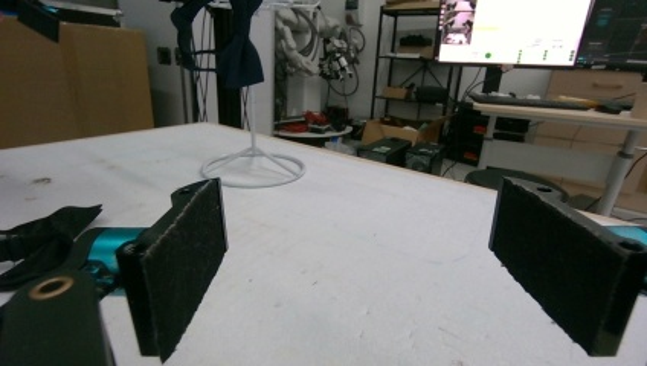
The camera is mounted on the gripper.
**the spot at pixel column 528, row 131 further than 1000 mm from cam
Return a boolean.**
True

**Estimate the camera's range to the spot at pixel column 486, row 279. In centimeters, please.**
About 24.4 cm from the camera.

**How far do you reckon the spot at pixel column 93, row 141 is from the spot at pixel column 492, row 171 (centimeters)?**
roughly 122.6 cm

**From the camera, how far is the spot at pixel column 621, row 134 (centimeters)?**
Estimated at 188.7 cm.

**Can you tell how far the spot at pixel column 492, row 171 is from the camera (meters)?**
Maybe 1.238 m.

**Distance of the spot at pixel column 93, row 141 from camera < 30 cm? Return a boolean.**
False

